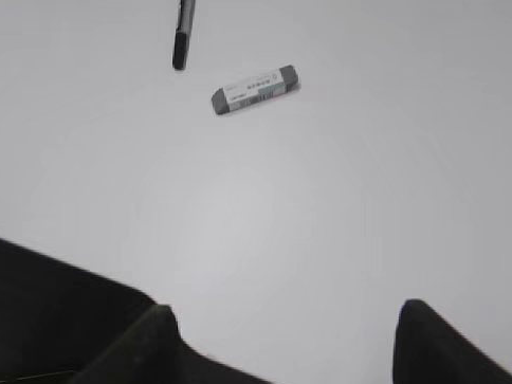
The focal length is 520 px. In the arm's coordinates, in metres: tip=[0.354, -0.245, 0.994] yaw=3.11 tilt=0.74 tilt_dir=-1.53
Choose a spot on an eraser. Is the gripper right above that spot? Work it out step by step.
Eraser: pixel (237, 95)
Going straight down, the gripper lands at: (304, 380)
Gap right in the image ≈ -0.045 m
Gap up in the image ≈ 0.197 m
Image right, in the arm's axes = (cos(yaw), sin(yaw)) = (cos(3.11), sin(3.11)) = (-1.000, 0.032)
Image up, in the arm's axes = (-sin(yaw), cos(yaw)) = (-0.032, -1.000)
Move = gap right × image right + gap up × image up = -0.045 × (-1.000, 0.032) + 0.197 × (-0.032, -1.000) = (0.039, -0.198) m
New position = tip + move = (0.354, -0.245) + (0.039, -0.198) = (0.393, -0.443) m
Length of the move = √(0.039² + (-0.198)²) = 0.202 m
Lined up (within 0.02 m)? 0.202 ≥ 0.02, so no
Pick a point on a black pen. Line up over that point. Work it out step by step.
Black pen: pixel (181, 52)
Going straight down, the gripper lands at: (304, 380)
Gap right in the image ≈ -0.089 m
Gap up in the image ≈ 0.238 m
Image right, in the arm's axes = (cos(yaw), sin(yaw)) = (cos(3.11), sin(3.11)) = (-1.000, 0.032)
Image up, in the arm's axes = (-sin(yaw), cos(yaw)) = (-0.032, -1.000)
Move = gap right × image right + gap up × image up = -0.089 × (-1.000, 0.032) + 0.238 × (-0.032, -1.000) = (0.081, -0.241) m
New position = tip + move = (0.354, -0.245) + (0.081, -0.241) = (0.435, -0.486) m
Length of the move = √(0.081² + (-0.241)²) = 0.254 m
Lined up before moving (within 0.02 m)? 0.254 ≥ 0.02, so no
